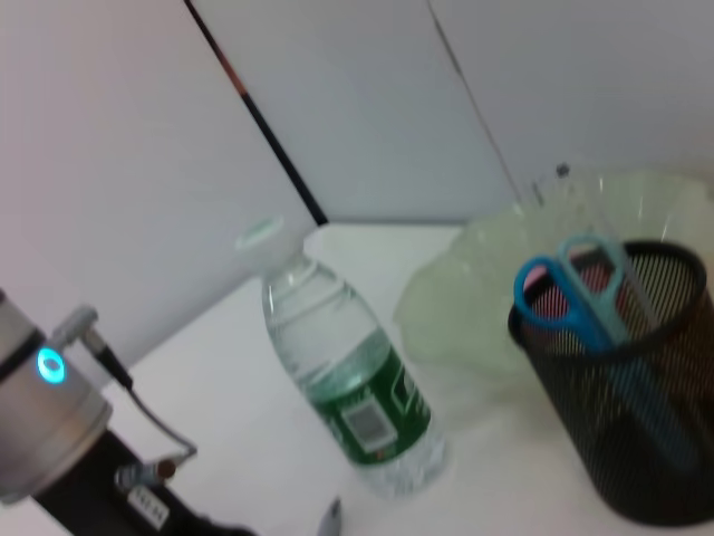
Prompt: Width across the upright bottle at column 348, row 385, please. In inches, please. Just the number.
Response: 2.3

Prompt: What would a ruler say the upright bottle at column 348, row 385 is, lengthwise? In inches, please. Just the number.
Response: 7.0

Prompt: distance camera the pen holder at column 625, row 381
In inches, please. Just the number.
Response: 10.5

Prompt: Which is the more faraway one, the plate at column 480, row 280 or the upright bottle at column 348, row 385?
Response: plate

